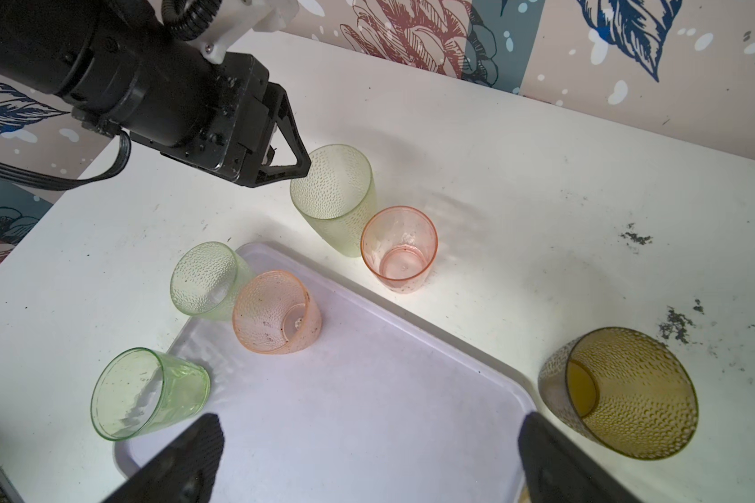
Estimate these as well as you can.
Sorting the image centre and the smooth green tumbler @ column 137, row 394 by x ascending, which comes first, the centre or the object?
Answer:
The object
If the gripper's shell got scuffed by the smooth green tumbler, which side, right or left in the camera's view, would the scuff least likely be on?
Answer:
Right
